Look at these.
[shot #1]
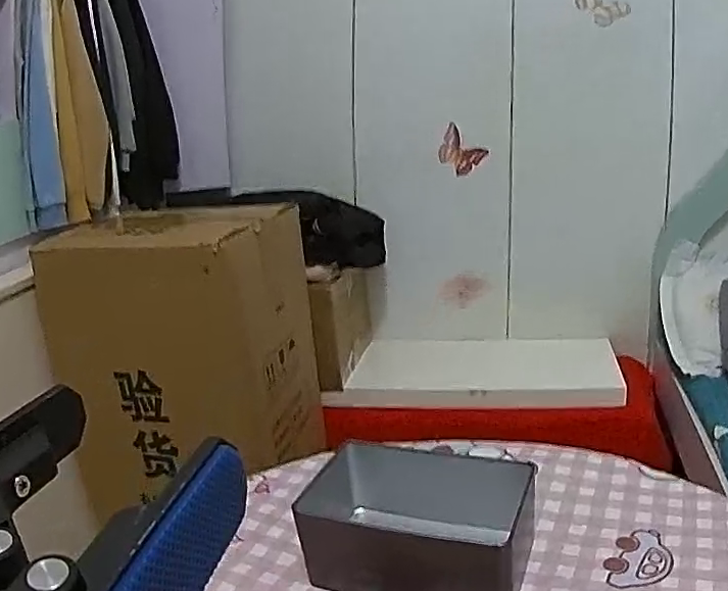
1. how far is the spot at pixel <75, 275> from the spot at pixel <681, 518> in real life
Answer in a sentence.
The spot at pixel <681, 518> and the spot at pixel <75, 275> sit about 0.98 m from each other.
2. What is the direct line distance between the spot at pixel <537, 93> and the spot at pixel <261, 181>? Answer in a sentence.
The straight-line distance between the spot at pixel <537, 93> and the spot at pixel <261, 181> is 0.74 m.
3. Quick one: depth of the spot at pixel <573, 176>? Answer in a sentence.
Relative to the camera, the spot at pixel <573, 176> sits at a depth of 1.45 m.
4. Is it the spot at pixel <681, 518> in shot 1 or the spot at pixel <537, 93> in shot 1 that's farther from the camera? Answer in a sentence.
Between the spot at pixel <537, 93> in shot 1 and the spot at pixel <681, 518> in shot 1, the one that lies farther from the camera is the spot at pixel <537, 93> in shot 1.
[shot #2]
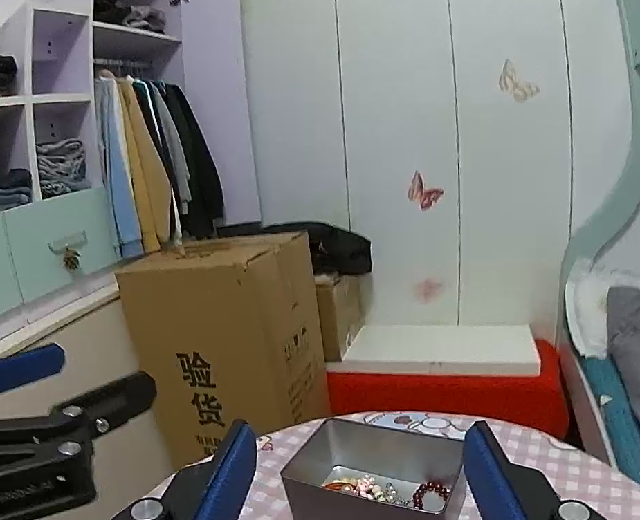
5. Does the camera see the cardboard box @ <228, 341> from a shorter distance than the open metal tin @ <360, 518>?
Nope
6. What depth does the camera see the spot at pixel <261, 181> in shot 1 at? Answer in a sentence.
The camera depth at the spot at pixel <261, 181> in shot 1 is 1.64 m.
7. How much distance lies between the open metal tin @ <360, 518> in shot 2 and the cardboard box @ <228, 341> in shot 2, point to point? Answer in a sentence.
Measured point to point, the open metal tin @ <360, 518> in shot 2 and the cardboard box @ <228, 341> in shot 2 are 0.72 m apart.
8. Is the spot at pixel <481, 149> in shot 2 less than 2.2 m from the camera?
Yep
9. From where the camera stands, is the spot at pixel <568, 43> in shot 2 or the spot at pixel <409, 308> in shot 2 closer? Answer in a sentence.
Between the spot at pixel <409, 308> in shot 2 and the spot at pixel <568, 43> in shot 2, the nearer to the camera turns out to be the spot at pixel <568, 43> in shot 2.
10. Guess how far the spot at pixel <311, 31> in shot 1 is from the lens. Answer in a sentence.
The spot at pixel <311, 31> in shot 1 has a depth from the camera of 1.50 m.
